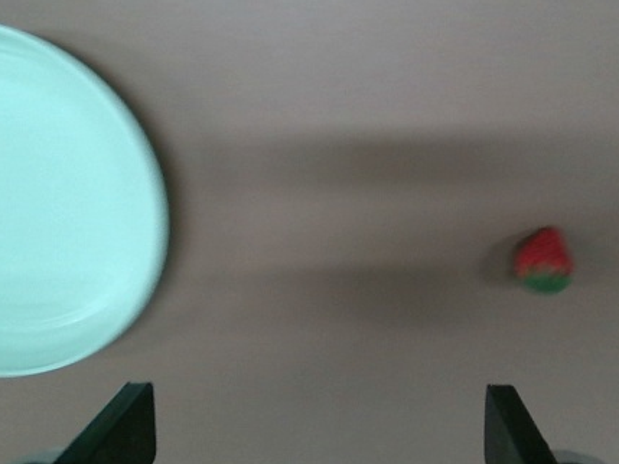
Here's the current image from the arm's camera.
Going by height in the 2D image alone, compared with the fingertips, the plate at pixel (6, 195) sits higher.
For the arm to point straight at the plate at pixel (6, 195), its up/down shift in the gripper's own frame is 4.3cm up.
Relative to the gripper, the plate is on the left.
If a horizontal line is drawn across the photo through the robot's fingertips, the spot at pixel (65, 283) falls above it.
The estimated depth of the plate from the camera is 31.8cm.
